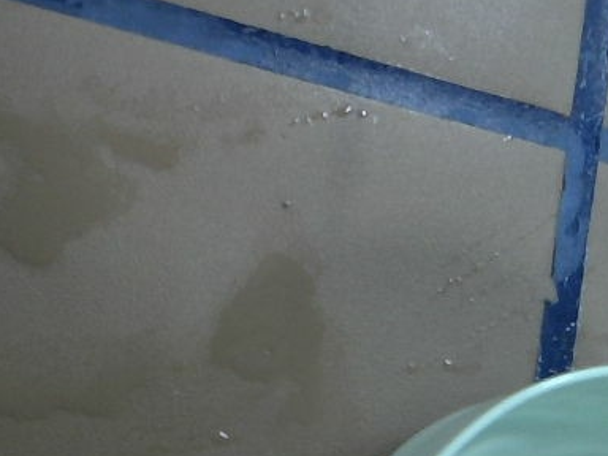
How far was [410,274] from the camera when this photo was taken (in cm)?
18.4

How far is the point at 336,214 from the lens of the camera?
18.1cm

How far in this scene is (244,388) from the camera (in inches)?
6.68

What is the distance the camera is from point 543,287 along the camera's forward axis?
0.634 feet

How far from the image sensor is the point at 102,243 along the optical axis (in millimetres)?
166

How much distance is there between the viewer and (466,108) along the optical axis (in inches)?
7.65

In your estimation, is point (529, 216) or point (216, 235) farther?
point (529, 216)

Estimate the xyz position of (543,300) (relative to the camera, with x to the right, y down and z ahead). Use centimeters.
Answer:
(6.2, 1.9, 19.3)

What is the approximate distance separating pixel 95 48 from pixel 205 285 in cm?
6.1

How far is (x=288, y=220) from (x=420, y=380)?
0.167 feet

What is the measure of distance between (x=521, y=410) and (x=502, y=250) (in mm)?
41

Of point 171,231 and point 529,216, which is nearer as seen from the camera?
point 171,231

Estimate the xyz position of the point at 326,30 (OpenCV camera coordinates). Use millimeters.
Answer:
(6, -49, 187)

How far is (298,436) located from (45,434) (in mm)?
57

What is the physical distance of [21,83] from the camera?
166 mm

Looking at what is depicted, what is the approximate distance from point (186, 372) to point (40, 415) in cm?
3.3

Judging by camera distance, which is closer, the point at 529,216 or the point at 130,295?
the point at 130,295

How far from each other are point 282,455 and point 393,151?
7.9 cm

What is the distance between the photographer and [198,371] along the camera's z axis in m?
0.168

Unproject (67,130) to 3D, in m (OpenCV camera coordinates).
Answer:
(-0.054, -0.022, 0.167)

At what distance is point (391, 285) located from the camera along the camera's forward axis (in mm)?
182
